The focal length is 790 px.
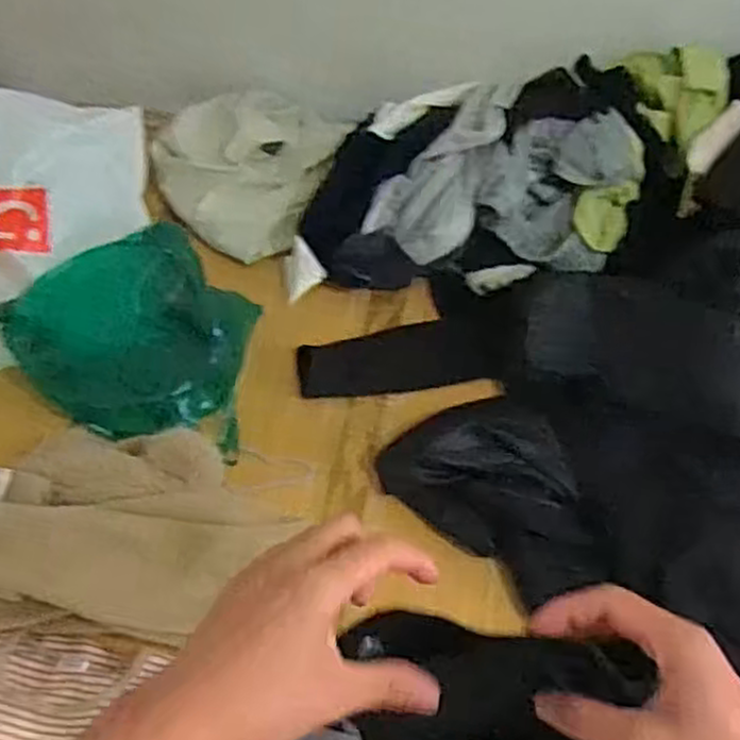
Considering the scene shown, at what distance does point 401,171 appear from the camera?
4.564 ft

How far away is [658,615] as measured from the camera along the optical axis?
369mm

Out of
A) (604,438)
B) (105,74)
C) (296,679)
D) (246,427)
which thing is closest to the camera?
(296,679)

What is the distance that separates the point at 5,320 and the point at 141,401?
26.6 cm

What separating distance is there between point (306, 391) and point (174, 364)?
0.700 feet

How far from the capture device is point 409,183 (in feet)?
4.508

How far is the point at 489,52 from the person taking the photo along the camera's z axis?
5.685 feet

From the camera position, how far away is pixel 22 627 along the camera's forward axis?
1009 mm

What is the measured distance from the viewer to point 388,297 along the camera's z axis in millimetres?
1404

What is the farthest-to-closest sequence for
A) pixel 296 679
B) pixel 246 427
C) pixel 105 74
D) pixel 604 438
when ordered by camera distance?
1. pixel 105 74
2. pixel 246 427
3. pixel 604 438
4. pixel 296 679

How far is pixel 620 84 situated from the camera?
130.7 centimetres

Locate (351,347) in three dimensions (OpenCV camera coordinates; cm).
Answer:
(-3.2, -3.8, 138.0)

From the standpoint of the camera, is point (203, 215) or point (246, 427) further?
point (203, 215)

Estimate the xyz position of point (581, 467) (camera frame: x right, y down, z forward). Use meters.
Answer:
(0.291, 0.135, 1.085)

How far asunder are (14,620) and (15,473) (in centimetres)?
19.3

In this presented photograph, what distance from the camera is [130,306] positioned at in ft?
4.278

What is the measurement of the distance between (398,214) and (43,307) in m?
0.608

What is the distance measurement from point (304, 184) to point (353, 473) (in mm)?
573

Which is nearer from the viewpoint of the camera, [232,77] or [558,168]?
[558,168]

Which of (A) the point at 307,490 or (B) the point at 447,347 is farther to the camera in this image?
(B) the point at 447,347

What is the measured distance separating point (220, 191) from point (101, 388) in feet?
1.447

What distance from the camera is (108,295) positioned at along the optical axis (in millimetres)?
1313

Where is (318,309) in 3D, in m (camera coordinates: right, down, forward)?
(-0.088, -0.102, 1.378)
